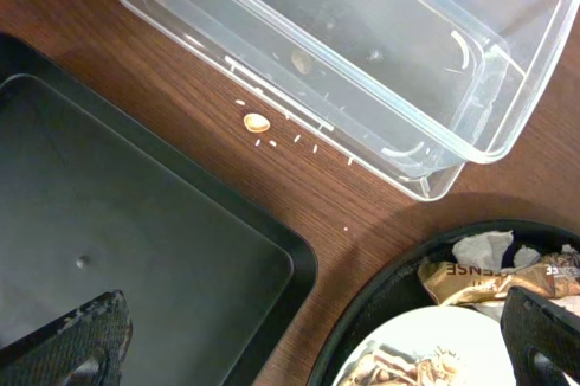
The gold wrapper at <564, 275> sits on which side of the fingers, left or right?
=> right
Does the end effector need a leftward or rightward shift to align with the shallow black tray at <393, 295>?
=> right
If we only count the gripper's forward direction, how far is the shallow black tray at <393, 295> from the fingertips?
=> 156 millimetres
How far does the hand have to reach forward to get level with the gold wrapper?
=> 152 millimetres
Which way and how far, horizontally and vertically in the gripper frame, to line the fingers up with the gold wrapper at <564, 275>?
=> 183 millimetres right; 121 millimetres down
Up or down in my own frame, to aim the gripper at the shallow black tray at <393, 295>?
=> down
